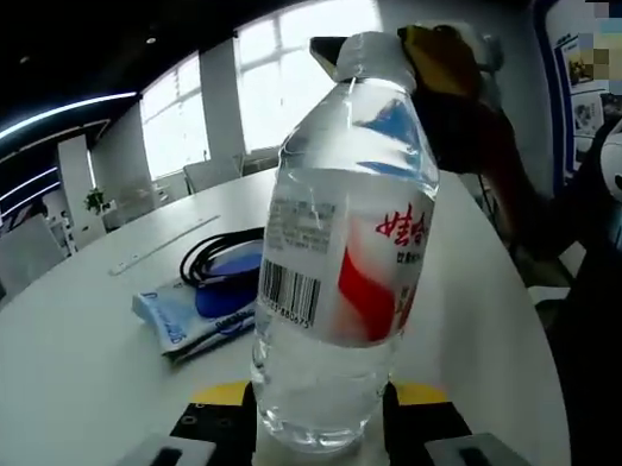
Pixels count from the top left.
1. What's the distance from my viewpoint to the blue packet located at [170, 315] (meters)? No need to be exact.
0.19 m.
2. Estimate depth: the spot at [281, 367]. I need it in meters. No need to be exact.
0.07 m.
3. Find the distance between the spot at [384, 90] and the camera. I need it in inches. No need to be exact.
3 in.
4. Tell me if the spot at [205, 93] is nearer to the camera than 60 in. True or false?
False.
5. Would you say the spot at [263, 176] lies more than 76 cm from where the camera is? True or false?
True.
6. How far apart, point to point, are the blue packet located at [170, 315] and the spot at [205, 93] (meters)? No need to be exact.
3.65 m.
